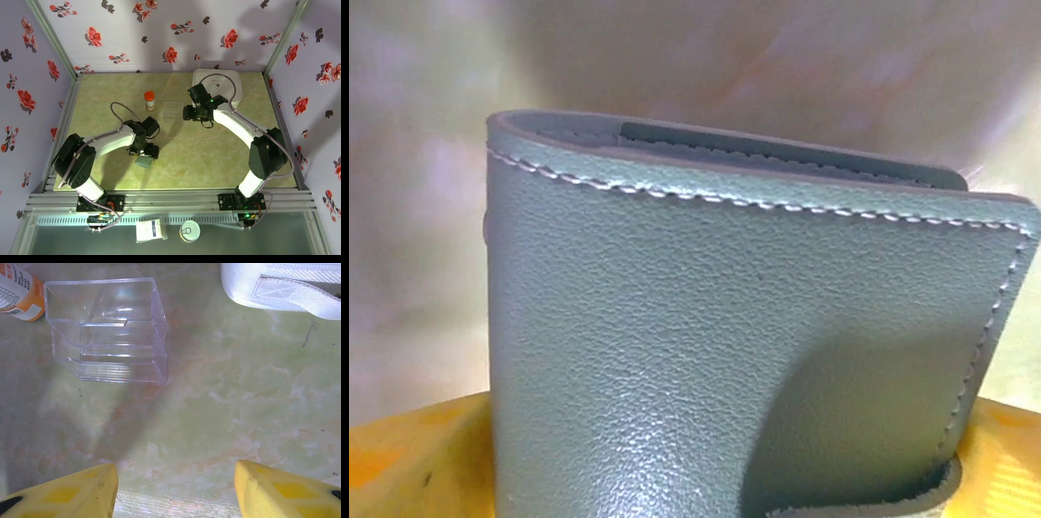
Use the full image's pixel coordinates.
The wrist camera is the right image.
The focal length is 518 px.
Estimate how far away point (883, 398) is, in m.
0.07
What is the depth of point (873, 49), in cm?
9.1
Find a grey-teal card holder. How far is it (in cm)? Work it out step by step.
Pixel: (740, 345)
Edges: (489, 325), (1003, 325)
Size in pixels = 1003 - 489 = 514 px
Actual size ≈ 6.5 cm
Depth = focal length * actual size / size in pixels = 518 * 6.5 / 514 = 6.6 cm
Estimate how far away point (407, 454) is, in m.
0.07
